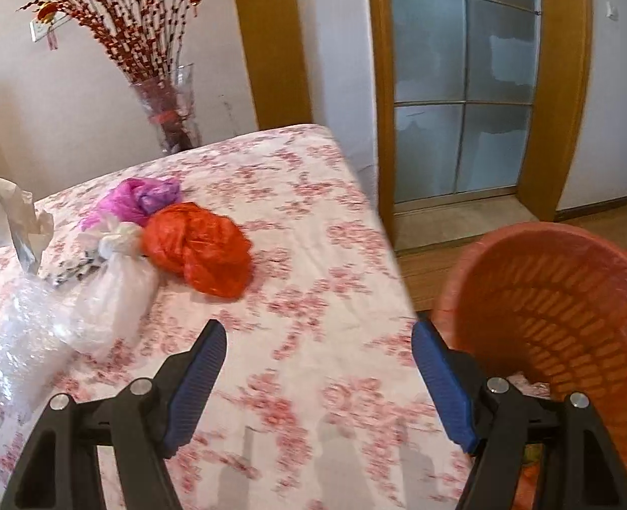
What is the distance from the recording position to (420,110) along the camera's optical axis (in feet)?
3.823

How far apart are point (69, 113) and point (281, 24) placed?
0.725 metres

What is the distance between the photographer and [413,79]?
107.3cm

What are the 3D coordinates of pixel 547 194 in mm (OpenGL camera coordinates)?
(1206, 303, -1245)

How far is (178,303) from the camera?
0.736ft

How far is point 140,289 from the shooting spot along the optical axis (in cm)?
21.3

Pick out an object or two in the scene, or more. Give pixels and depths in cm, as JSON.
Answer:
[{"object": "orange basket", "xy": [574, 301], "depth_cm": 26.5}]

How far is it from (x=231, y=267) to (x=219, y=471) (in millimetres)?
139

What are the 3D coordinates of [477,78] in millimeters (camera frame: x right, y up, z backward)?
(724, 778, -1071)

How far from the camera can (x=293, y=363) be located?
0.179m

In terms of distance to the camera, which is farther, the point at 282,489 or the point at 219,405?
the point at 219,405

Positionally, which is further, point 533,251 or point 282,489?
point 533,251

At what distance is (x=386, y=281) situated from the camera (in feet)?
0.722

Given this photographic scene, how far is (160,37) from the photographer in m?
0.414

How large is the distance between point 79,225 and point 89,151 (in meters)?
0.676

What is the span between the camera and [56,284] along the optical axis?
25.6 cm

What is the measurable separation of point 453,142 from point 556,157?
1.803 ft
